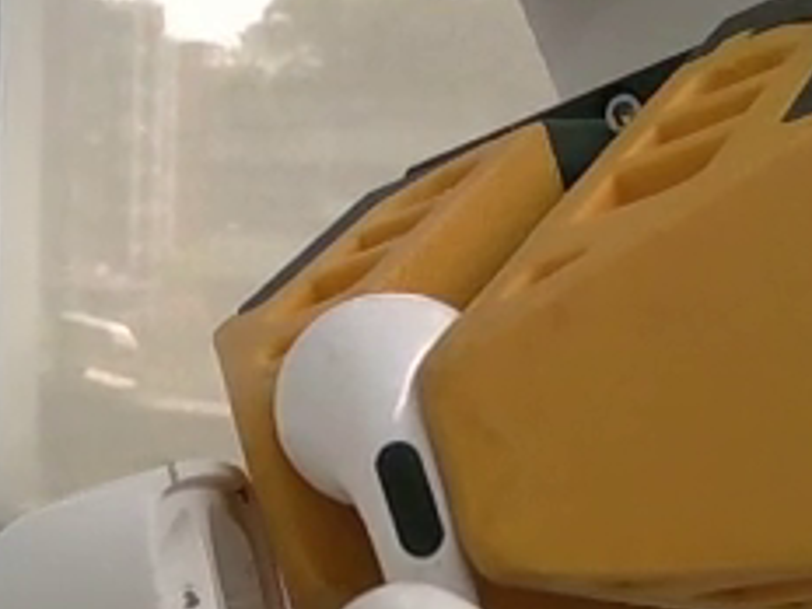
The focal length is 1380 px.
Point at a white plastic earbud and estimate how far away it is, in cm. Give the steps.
Pixel: (348, 414)
Edges: (361, 299), (378, 564)
Apparent size = sqrt((378 - 361)**2 + (564 - 299)**2) = 266 px
Real size ~ 1.9 cm
Distance = focal length * real size / apparent size = 1380 * 1.9 / 266 = 9.9 cm
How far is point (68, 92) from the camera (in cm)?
88.0
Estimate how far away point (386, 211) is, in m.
0.148
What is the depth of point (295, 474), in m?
0.101
